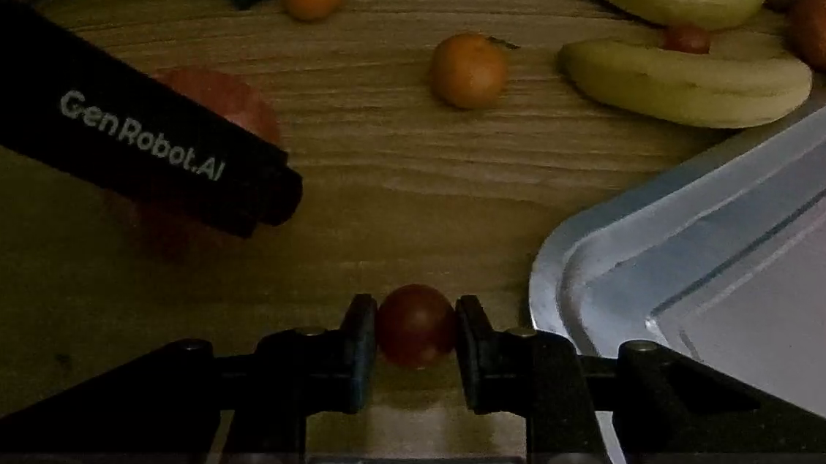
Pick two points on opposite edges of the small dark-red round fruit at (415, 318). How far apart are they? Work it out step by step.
True size ≈ 2.2 cm
Edges: (415, 283), (415, 368)
Size in the image = 368 - 283 = 85 px
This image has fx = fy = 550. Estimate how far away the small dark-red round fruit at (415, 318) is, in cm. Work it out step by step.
Depth = focal length × true size / size in the image = 550 × 2.2 / 85 = 14.2 cm
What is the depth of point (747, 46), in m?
0.266
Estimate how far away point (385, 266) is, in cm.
19.4
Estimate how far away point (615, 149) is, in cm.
22.4
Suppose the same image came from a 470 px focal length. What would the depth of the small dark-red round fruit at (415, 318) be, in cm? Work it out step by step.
Depth = focal length × true size / size in the image = 470 × 2.2 / 85 = 12.2 cm
